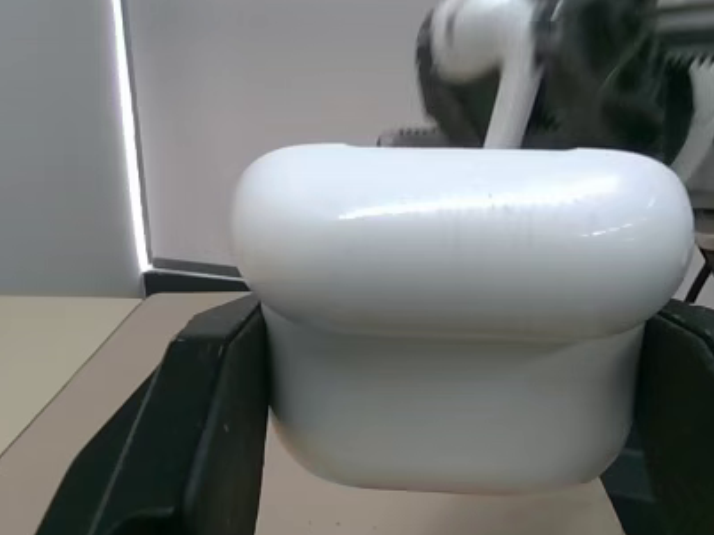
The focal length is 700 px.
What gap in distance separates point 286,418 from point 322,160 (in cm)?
3.6

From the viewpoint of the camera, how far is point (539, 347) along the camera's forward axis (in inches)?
3.43

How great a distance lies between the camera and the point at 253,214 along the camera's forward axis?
8.1 cm

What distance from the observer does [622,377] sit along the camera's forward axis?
0.089 m

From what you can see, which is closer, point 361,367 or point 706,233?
point 361,367

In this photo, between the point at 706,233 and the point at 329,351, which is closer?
the point at 329,351

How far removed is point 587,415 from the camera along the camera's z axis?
3.49 inches

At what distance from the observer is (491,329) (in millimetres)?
81

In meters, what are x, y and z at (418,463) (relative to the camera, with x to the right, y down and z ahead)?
(0.008, 0.026, 0.094)

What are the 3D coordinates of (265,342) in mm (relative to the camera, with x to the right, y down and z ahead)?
(-12, 10, 96)

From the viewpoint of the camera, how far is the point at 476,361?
0.089 meters

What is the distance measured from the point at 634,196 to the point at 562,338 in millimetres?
18

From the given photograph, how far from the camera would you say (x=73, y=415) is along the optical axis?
0.522m

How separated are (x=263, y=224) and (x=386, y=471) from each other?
39 mm

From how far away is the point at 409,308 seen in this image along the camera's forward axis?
80 millimetres

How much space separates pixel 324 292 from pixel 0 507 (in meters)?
0.419

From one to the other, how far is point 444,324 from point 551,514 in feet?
1.165

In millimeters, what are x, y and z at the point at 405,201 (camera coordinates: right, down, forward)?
(5, -7, 79)

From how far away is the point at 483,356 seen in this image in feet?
0.289

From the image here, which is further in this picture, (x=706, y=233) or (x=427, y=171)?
(x=706, y=233)
